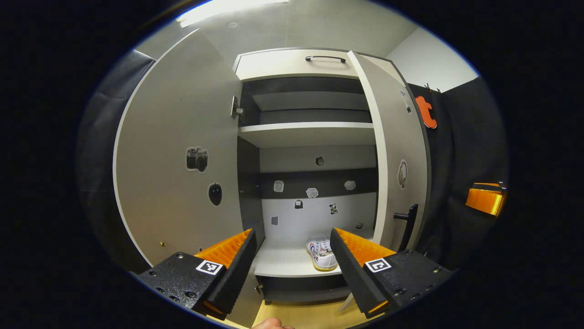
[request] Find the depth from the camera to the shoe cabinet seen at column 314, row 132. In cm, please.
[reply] About 36.9 cm.
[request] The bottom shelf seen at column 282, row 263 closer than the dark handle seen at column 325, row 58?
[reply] No.
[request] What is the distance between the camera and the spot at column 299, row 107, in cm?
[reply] About 53.8 cm.
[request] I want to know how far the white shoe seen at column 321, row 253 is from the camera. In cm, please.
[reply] About 36.2 cm.
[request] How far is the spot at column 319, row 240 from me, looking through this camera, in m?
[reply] About 0.456 m.
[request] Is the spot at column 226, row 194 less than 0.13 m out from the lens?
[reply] No.
